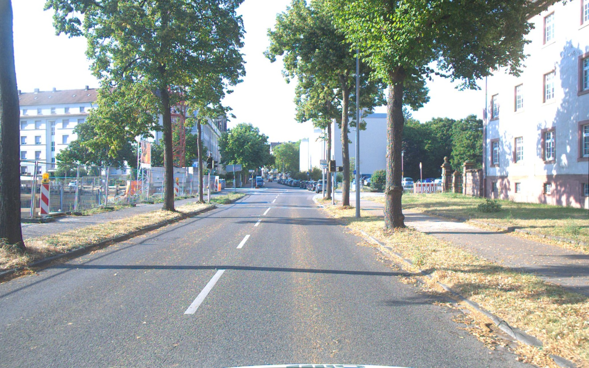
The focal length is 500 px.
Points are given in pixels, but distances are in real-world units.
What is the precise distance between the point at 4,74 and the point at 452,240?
10546 millimetres

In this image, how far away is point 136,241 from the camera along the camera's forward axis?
1318 cm

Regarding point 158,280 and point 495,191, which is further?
point 495,191

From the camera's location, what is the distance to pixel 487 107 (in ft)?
125

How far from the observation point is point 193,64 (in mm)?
20839

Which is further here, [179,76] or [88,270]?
[179,76]

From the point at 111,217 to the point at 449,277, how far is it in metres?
15.3

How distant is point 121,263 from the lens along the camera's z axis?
9.51 m

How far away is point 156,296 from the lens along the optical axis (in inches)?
262

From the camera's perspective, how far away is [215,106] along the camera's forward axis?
28023 mm

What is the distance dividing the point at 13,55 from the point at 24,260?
12.1 feet

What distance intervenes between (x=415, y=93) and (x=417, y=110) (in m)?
1.63

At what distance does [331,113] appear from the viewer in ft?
125

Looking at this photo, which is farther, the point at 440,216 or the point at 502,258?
the point at 440,216

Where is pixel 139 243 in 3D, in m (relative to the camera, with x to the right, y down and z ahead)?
(-4.16, 1.56, 12.90)

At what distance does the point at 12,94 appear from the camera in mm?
9399

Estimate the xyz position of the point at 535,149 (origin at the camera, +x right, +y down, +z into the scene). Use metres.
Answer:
(14.68, -1.86, 30.77)

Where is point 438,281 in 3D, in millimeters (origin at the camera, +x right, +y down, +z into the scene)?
(2204, 1511, 7833)

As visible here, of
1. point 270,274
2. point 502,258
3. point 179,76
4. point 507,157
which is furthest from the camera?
point 507,157

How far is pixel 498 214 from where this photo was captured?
19544 mm

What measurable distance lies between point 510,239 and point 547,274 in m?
5.11

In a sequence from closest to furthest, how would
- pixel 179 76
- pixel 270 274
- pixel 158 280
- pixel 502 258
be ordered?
pixel 158 280, pixel 270 274, pixel 502 258, pixel 179 76

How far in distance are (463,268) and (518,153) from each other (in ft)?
91.2
